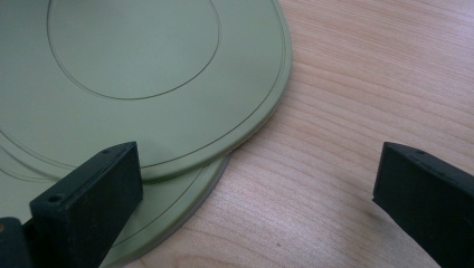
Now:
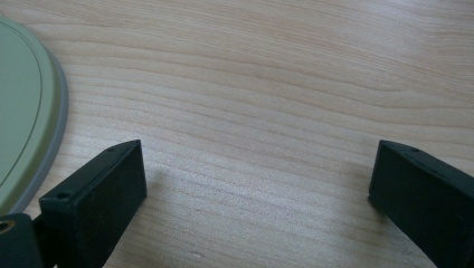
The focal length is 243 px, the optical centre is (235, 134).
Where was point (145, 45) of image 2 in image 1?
[308, 61]
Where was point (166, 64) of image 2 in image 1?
[329, 82]
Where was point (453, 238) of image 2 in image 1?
on the gripper
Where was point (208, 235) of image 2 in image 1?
[388, 257]
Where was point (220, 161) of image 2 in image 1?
hidden
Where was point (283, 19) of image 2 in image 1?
[444, 56]
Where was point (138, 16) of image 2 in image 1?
[297, 33]
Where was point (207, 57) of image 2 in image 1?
[369, 82]
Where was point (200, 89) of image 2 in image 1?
[366, 113]
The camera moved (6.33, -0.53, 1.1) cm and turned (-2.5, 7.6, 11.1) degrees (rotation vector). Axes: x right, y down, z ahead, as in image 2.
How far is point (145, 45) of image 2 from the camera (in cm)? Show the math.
In image 1: (308, 61)
Lens distortion: small
Without the rotation = (308, 61) rotated by (2.5, -7.6, -11.1) degrees = (259, 42)
Shift in x = 259 - 145 = 114 px
Pixels from centre = 259 - 235 = 24 px
Depth = (focal length × move right - pixels from centre × move ahead) / shift = (243 × 6.33 - 24 × 1.1) / 114 = (1538.19 - 26.4) / 114 = 1511.79 / 114 = 13.3 cm
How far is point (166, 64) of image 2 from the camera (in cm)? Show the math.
In image 1: (329, 82)
Lens distortion: small
Without the rotation = (329, 82) rotated by (2.5, -7.6, -11.1) degrees = (282, 59)
Shift in x = 282 - 166 = 116 px
Pixels from centre = 282 - 235 = 47 px
Depth = (focal length × move right - pixels from centre × move ahead) / shift = (243 × 6.33 - 47 × 1.1) / 116 = (1538.19 - 51.7) / 116 = 1486.49 / 116 = 12.8 cm
